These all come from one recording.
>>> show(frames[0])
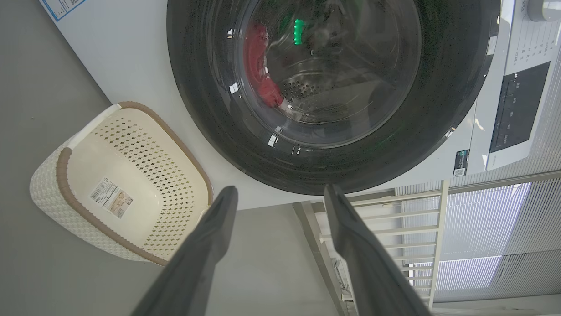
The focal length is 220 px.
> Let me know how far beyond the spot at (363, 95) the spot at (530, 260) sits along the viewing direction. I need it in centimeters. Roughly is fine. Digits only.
140
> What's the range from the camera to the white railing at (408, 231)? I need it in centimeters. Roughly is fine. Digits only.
173
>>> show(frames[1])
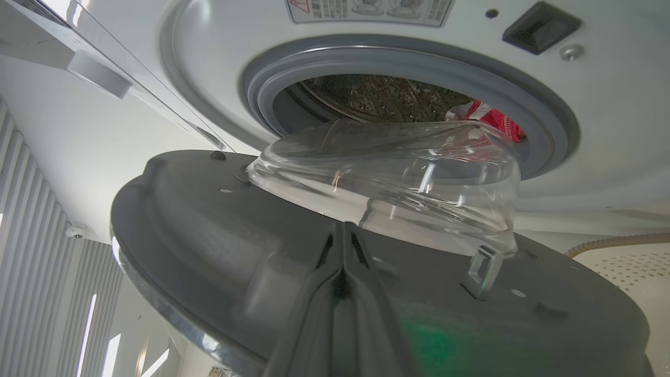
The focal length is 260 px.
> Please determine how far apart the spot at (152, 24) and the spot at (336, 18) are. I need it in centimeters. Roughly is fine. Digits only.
11
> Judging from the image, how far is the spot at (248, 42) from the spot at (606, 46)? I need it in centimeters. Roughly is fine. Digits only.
18
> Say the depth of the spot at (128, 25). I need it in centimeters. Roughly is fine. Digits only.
15
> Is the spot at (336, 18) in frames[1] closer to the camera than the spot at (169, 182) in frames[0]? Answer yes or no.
Yes
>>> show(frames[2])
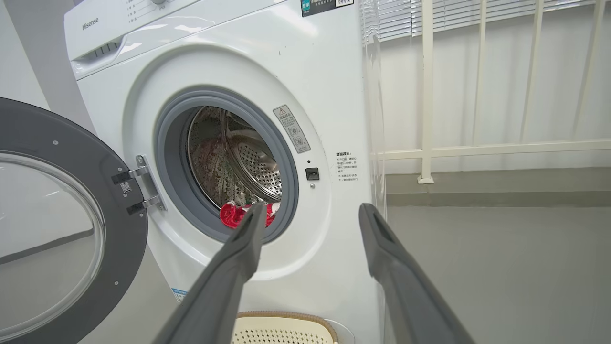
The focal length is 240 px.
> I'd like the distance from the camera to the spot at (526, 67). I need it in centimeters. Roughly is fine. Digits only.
101
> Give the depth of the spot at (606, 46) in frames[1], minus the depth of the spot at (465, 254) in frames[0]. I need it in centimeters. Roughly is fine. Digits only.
-181
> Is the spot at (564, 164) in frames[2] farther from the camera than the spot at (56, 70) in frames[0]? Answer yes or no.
Yes
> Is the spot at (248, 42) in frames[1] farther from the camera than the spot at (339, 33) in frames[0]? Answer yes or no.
No
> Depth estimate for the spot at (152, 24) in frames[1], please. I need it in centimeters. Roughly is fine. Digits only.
15
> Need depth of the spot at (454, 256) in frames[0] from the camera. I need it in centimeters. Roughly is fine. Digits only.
194
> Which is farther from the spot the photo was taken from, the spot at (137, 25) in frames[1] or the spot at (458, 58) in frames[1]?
spot at (137, 25) in frames[1]
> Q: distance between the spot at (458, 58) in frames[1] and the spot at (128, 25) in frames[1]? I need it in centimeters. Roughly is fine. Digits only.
20
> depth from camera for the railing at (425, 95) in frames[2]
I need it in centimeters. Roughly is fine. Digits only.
107
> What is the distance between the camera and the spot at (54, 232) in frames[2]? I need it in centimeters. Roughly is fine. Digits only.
40
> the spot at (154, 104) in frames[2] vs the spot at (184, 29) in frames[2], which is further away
spot at (154, 104) in frames[2]
